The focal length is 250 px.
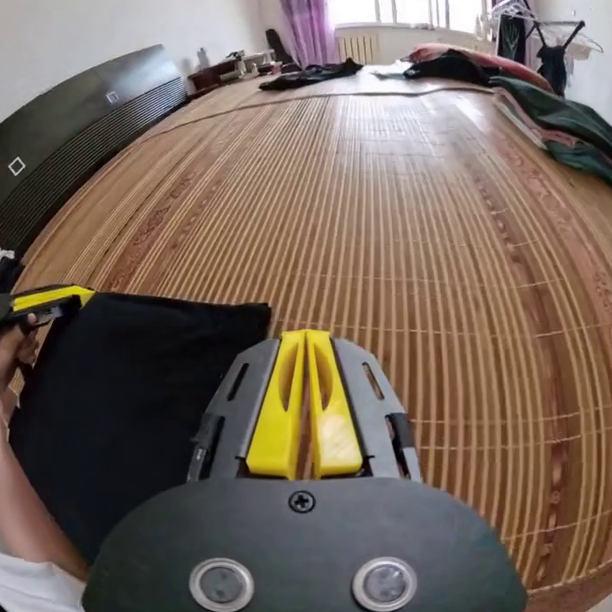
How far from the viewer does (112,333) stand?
0.29 m

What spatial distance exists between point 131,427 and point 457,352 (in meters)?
0.36

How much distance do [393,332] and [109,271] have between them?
1.737 ft

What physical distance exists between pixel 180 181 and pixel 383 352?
2.046 ft

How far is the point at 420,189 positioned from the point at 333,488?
0.44 metres

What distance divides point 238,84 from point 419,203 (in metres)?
2.09

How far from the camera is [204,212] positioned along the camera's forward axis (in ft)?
1.44

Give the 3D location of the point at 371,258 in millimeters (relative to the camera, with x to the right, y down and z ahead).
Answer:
(83, -60, 308)

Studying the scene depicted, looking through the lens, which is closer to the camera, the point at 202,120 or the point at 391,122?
the point at 391,122

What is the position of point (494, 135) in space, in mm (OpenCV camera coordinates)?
(458, -407, 411)

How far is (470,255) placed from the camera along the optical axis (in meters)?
0.28

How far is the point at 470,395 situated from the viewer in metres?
0.20

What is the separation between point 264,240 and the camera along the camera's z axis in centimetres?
36.4

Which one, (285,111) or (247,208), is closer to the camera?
(247,208)

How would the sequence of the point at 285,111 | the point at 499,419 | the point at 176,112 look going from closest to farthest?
the point at 499,419 < the point at 285,111 < the point at 176,112

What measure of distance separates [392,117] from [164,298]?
2.381 ft

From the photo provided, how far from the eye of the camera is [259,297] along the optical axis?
30.8 centimetres

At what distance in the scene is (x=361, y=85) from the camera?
825 mm

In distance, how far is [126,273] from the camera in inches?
15.45

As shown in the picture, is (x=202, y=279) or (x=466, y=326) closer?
(x=466, y=326)

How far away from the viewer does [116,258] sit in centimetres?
42.8

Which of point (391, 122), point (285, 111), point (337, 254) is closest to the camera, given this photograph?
point (337, 254)

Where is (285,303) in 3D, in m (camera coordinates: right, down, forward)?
(-0.025, -0.003, 0.295)
